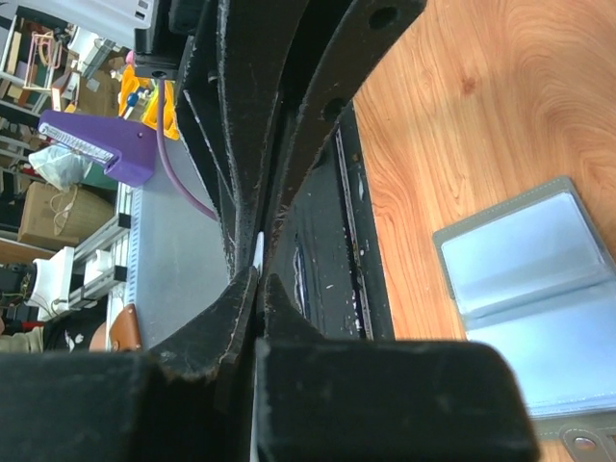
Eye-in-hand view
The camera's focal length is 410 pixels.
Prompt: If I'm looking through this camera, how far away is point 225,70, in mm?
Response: 110

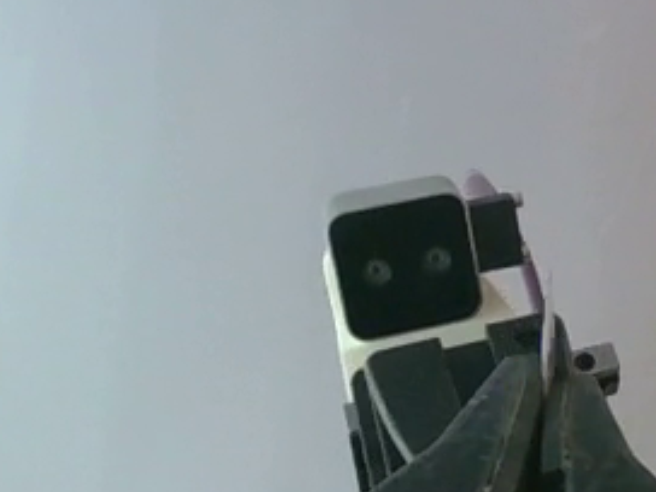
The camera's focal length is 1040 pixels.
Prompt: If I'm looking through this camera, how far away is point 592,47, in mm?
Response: 750

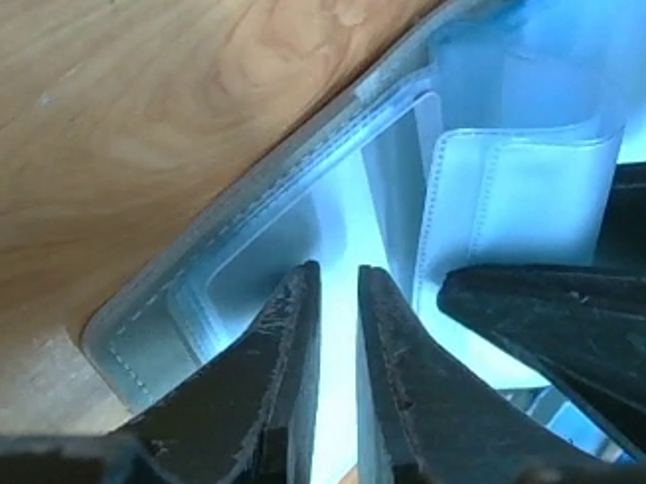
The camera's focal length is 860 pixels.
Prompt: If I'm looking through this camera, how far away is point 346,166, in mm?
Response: 147

